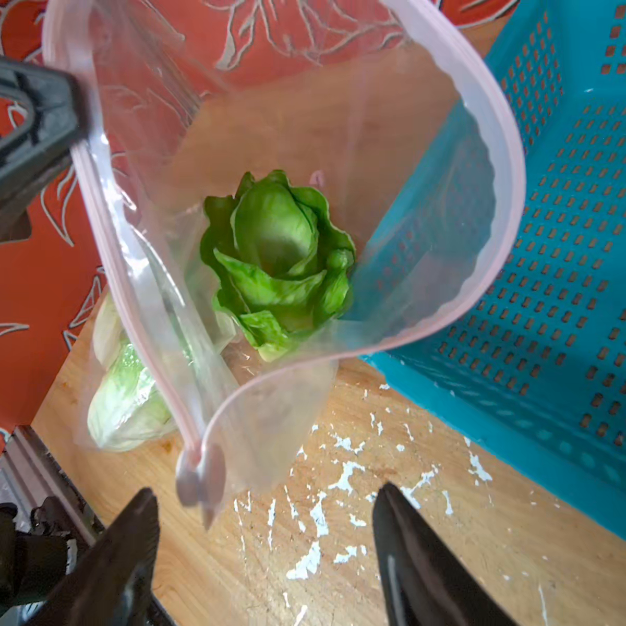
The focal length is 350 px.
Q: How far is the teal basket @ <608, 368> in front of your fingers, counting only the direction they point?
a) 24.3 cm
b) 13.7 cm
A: b
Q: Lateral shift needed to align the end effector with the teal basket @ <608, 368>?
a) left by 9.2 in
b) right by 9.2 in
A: b
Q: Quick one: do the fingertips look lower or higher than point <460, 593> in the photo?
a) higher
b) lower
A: a
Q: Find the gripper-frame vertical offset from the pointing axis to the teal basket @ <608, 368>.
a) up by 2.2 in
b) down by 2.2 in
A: b
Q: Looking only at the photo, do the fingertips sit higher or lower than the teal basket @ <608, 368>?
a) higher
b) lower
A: b
